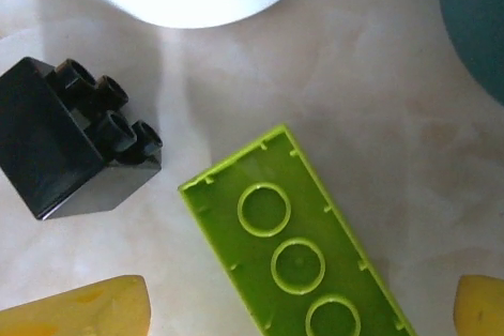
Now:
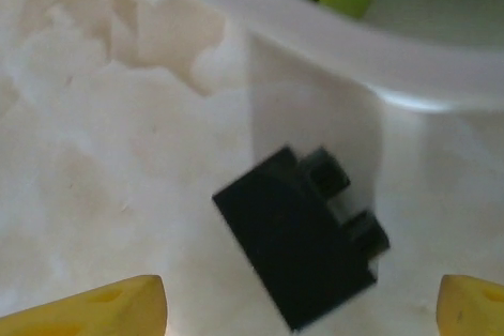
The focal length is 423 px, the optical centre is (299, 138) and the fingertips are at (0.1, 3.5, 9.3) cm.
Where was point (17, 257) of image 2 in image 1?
out of view
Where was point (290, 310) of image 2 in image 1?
[34, 204]
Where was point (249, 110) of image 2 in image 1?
[41, 47]
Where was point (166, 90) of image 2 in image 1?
out of view
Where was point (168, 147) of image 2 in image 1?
out of view
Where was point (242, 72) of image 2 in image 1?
[32, 12]
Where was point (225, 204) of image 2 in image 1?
out of view
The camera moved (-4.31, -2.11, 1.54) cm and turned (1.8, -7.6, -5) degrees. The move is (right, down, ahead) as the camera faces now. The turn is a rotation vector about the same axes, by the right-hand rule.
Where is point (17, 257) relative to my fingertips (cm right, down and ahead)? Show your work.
Same point in image 1: out of view, so can't triangulate
Estimated depth ≈ 12.6 cm
Right of the camera = (x - centre x) * depth / focal length = (17 - 299) * 12.6 / 423 = -8.4 cm
Down from the camera = (y - centre y) * depth / focal length = (257 - 138) * 12.6 / 423 = 3.5 cm
From the fingertips = (right, down, depth) - fingertips = (-8.4, 3.5, 12.6) - (0.1, 3.5, 9.3) = (-8.5, 0.0, 3.3) cm
Would closing now pinch that exact spot? no
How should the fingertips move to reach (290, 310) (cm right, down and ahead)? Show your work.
Same point in image 1: (34, 204)
Lens distortion: small
Without the rotation = (34, 204) rotated by (-1.8, 7.6, 5) degrees = (101, 193)
Shift in x = 101 - 290 = -189 px
Pixels from centre = 101 - 299 = -198 px
Depth = (focal length * move right - pixels from centre * move ahead) / shift = (423 * (-4.31) - (-198) * 1.54) / (-189) = (-1823.13 - (-304.92)) / (-189) = -1518.21 / (-189) = 8.0 cm
Right of the camera = (x - centre x) * depth / focal length = (290 - 299) * 8.0 / 423 = -0.2 cm
Down from the camera = (y - centre y) * depth / focal length = (310 - 138) * 8.0 / 423 = 3.3 cm
From the fingertips = (right, down, depth) - fingertips = (-0.2, 3.3, 8.0) - (0.1, 3.5, 9.3) = (-0.3, -0.2, -1.3) cm
Would closing now pinch that exact spot? yes
